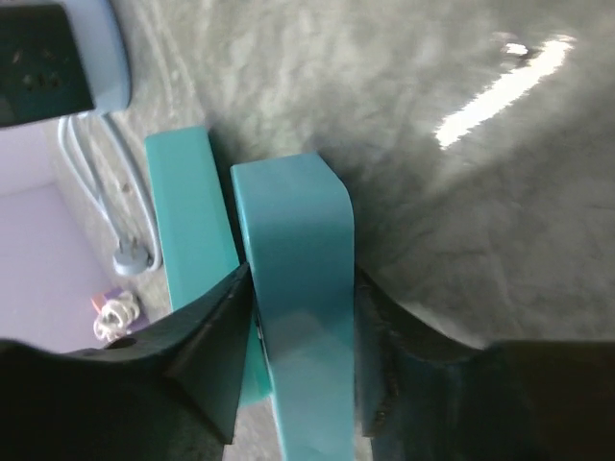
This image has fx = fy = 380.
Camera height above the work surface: 9.5cm
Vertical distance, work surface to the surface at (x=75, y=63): 3.4cm
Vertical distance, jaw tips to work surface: 2.0cm
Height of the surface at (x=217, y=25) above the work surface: 0.0cm
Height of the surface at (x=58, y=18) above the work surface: 3.4cm
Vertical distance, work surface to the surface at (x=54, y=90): 4.9cm
